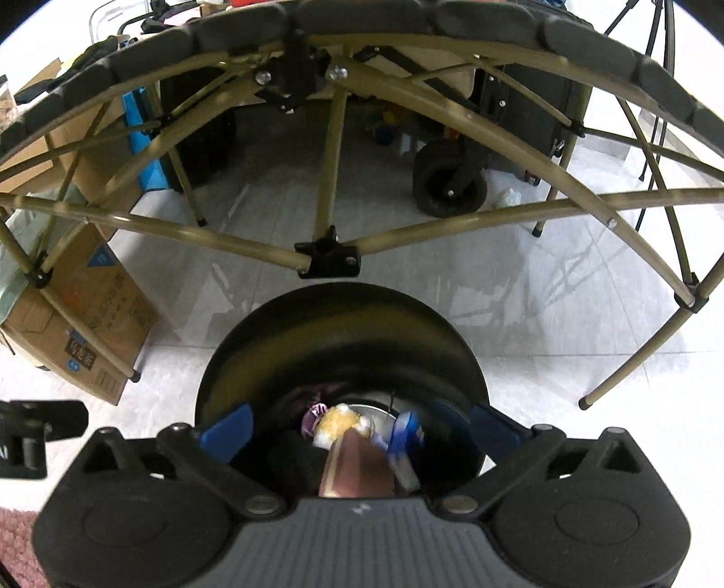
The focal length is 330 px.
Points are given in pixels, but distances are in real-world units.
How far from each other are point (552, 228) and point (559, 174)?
686mm

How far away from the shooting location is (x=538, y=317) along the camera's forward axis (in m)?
0.58

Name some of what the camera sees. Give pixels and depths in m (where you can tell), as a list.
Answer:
- brown box (358, 468)
- yellow-white wad (340, 423): 0.374 m
- pink rug (18, 529)
- black wheel (448, 186): 0.646 m
- blue handkerchief pack (405, 446)
- purple wrapper (312, 419)

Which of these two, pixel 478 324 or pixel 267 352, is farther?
pixel 478 324

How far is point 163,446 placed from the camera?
7.3cm

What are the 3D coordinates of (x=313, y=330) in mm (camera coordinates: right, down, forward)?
(-46, 4, 314)

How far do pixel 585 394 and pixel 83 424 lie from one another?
25.91 inches

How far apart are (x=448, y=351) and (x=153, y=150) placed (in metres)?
0.27

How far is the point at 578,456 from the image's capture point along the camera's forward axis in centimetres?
7.2

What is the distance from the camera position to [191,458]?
6.8cm

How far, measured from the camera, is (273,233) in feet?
2.35

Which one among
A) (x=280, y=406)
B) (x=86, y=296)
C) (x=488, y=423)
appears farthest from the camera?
(x=86, y=296)

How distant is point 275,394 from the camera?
0.34 meters

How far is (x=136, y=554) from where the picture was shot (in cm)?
3.5

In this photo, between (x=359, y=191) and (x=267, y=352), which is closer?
(x=267, y=352)

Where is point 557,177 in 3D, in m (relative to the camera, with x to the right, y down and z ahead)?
(0.113, -0.086, 0.156)

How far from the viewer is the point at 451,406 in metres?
0.28

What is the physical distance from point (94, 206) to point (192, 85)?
1.830 feet
